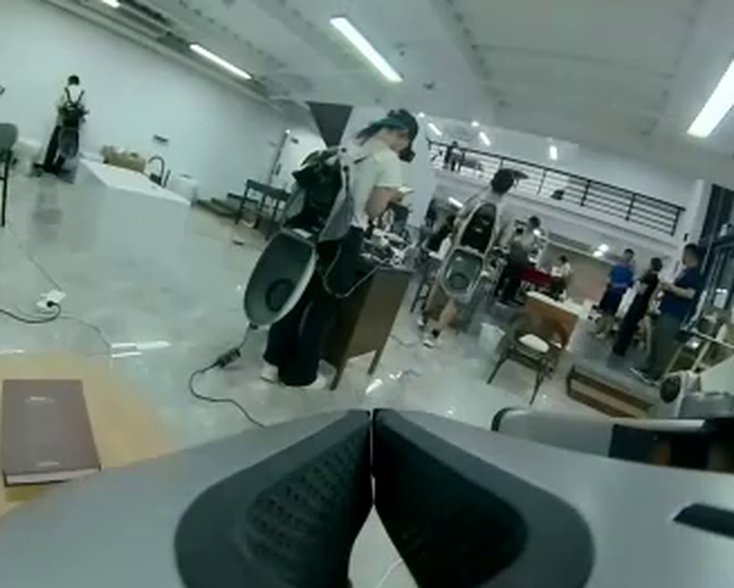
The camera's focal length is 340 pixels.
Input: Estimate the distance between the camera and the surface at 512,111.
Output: approx. 3.73m
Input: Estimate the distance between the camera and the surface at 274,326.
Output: approx. 1.74m
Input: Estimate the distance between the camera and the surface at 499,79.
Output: approx. 3.30m
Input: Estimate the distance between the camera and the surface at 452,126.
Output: approx. 4.23m
